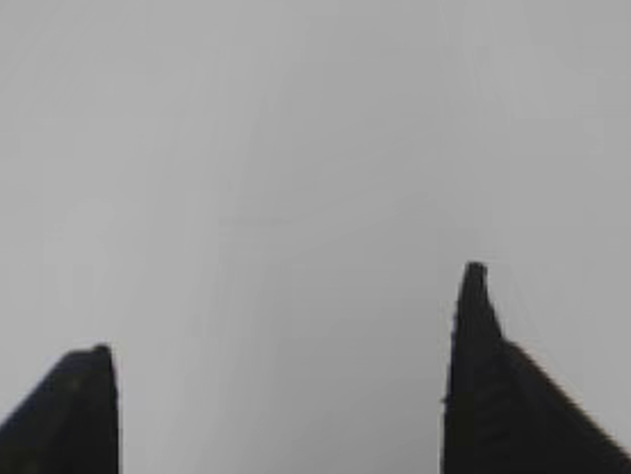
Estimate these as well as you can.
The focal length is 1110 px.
From where the picture was taken, pixel (440, 124) is about 0.42 metres away.
The straight-line distance between pixel (365, 352) and pixel (167, 363) is 0.06 metres.
From the lens, pixel (340, 172) is about 0.40 metres away.
As the crow flies, pixel (21, 3) to pixel (340, 172) is 0.15 metres.
Of the two, pixel (365, 352) and pixel (595, 71), the farther is pixel (595, 71).
The 3D distance between pixel (440, 124) and pixel (92, 238) comes to 0.14 metres.
Pixel (92, 238) lies at roughly 0.38 metres from the camera.
